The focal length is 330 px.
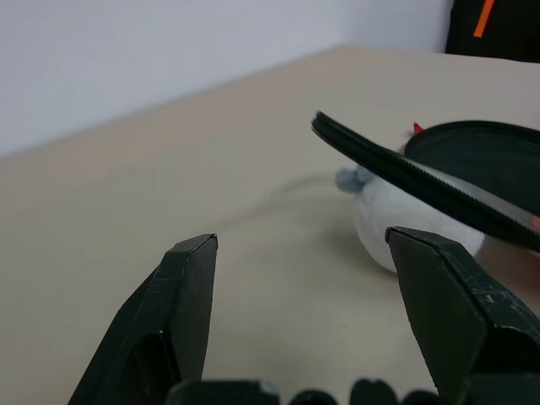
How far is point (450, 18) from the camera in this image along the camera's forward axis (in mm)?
947

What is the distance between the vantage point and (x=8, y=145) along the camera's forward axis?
44.7 centimetres

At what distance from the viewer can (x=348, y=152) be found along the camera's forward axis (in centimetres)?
12.9

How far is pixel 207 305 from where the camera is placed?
0.087m

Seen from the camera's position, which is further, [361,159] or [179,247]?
[361,159]

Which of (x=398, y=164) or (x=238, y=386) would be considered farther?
(x=398, y=164)

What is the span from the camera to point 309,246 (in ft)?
0.756

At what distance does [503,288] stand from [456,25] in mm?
1115

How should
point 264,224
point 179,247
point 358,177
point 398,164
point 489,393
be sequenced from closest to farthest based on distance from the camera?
point 489,393 < point 179,247 < point 398,164 < point 358,177 < point 264,224

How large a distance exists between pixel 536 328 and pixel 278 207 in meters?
0.218

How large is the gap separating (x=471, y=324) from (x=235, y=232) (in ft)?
0.662

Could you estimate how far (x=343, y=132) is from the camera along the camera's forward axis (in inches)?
5.10

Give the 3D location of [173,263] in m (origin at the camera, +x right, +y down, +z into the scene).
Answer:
(-0.022, 0.014, 0.075)

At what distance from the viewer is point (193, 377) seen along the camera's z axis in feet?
0.233

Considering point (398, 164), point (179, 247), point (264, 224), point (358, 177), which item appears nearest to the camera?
point (179, 247)

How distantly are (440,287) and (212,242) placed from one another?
61mm

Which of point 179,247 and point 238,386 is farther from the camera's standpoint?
point 179,247

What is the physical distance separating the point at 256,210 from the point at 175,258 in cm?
19.8

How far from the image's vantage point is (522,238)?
106 millimetres

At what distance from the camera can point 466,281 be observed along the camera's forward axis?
0.220 feet

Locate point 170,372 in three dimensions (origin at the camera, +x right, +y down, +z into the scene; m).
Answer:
(-0.019, 0.032, 0.063)

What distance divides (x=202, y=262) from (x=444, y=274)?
5.7cm

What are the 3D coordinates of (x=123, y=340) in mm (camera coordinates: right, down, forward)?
(-26, 25, 59)
